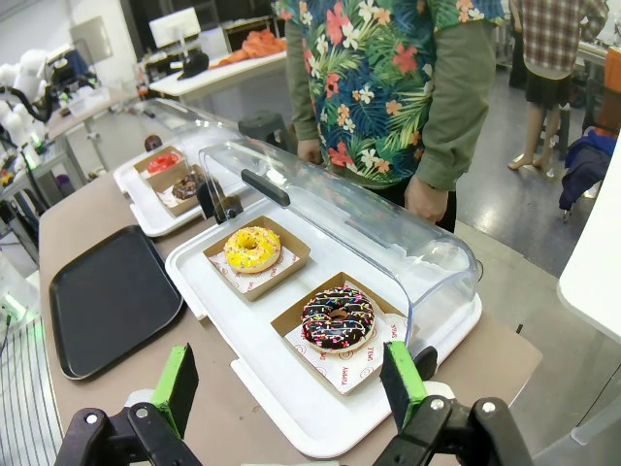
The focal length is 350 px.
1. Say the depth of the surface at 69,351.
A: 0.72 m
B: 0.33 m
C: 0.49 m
C
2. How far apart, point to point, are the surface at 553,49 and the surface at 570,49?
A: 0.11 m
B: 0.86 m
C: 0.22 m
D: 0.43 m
A
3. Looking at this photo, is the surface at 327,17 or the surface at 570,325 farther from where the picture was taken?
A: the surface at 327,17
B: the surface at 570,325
B
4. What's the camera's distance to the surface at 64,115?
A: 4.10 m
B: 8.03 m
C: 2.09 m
C
